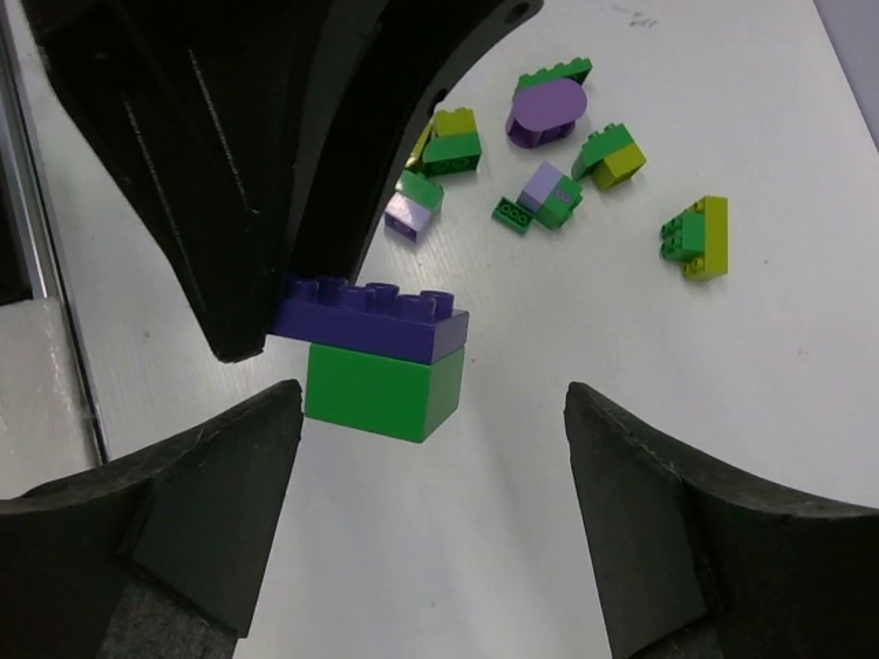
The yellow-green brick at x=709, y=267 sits 351 millimetres from the gripper's fingertips.
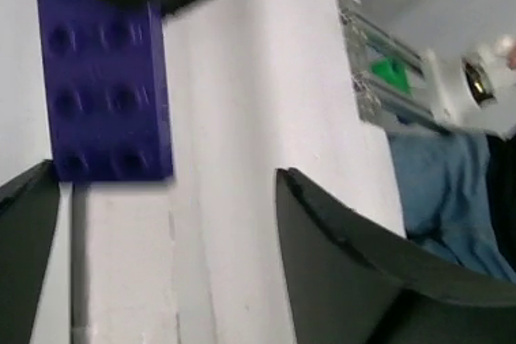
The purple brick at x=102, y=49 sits 41 millimetres from the gripper's fingertips.
